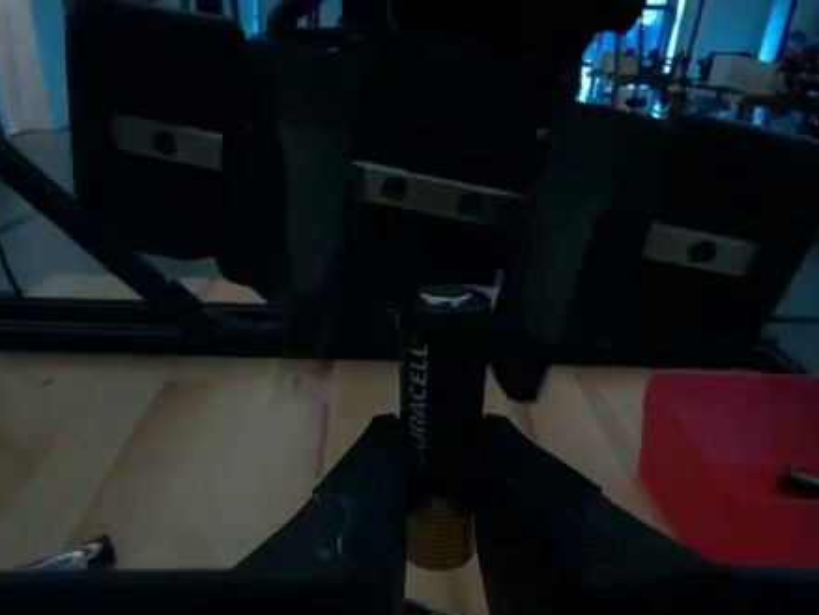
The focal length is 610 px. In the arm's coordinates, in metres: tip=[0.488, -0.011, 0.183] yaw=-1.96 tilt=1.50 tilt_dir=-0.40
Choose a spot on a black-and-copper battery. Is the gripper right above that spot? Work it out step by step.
Black-and-copper battery: at (432, 412)
Where the gripper would land: (436, 441)
Offset right in the picture ≈ -0.002 m
Offset up in the picture ≈ -0.008 m (measured parallel to the ground, though from here the point appears above the landing spot)
Picture right, in the arm's axes = (cos(yaw), sin(yaw)) = (cos(-1.96), sin(-1.96)) = (-0.379, -0.925)
Picture up, in the arm's axes = (-sin(yaw), cos(yaw)) = (0.925, -0.379)
Move = offset right * picture right + offset up * picture up = -0.002 * (-0.379, -0.925) + (-0.008) * (0.925, -0.379) = (-0.007, 0.005) m
New position = tip + move = (0.488, -0.011) + (-0.007, 0.005) = (0.481, -0.006) m
Length of the move = sqrt((-0.007)^2 + 0.005^2) = 0.009 m
Lined up (within 0.02 m)? 0.009 < 0.02, so yes
